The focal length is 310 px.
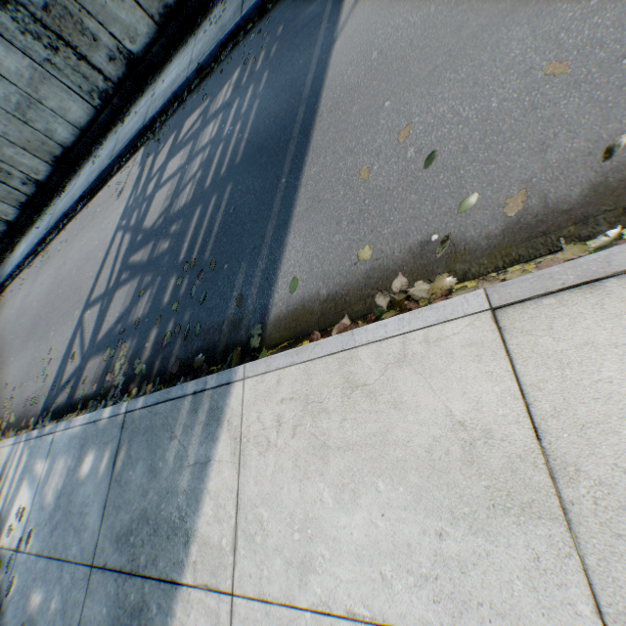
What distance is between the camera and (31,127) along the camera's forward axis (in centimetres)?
1107

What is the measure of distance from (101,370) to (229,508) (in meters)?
3.72

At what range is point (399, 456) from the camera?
1639 millimetres

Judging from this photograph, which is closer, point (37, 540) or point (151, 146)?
point (37, 540)

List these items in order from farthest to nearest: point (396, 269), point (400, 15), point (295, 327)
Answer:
point (400, 15)
point (295, 327)
point (396, 269)

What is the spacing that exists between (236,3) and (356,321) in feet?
28.7

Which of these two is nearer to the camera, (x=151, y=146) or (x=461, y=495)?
(x=461, y=495)

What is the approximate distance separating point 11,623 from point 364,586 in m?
4.32

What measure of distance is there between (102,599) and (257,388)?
224 cm

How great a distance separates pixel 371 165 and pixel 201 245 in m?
2.54

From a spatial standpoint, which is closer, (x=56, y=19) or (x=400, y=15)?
(x=400, y=15)

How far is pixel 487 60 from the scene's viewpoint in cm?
249

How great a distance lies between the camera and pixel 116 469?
3.17 meters

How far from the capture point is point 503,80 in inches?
92.0

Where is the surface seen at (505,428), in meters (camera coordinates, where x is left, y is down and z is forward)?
(-0.87, 0.52, 1.42)

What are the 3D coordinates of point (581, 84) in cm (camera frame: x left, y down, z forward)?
(-170, -144, 198)

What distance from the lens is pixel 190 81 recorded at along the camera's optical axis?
292 inches

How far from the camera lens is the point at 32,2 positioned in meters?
8.24

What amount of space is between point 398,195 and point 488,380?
1.64 metres

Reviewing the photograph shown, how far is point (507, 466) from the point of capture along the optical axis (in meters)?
1.37

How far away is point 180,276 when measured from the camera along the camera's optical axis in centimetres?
431

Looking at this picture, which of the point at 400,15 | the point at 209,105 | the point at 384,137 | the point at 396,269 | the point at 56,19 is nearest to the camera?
the point at 396,269

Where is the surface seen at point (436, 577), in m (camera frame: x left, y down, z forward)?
(-0.54, 1.16, 1.37)
